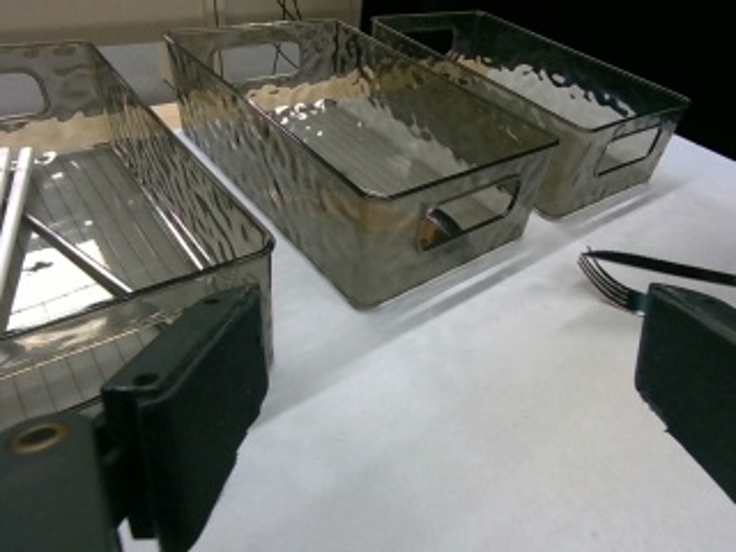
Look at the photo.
Q1. Camera-to-spot at 663,263 range in meters?
A1. The spot at 663,263 is at a depth of 0.306m.

Q2. What's the range from the camera to the spot at 12,343 in meters?
A2. The z-distance from the camera to the spot at 12,343 is 0.163m.

Q3. Give the 3D distance separating the spot at 327,129 and the spot at 12,343. Measure in meters.
A3. The distance of the spot at 327,129 from the spot at 12,343 is about 0.340m.

Q4. distance camera the spot at 178,461
Measure in meters.
A4. The distance from the camera to the spot at 178,461 is 0.070m.

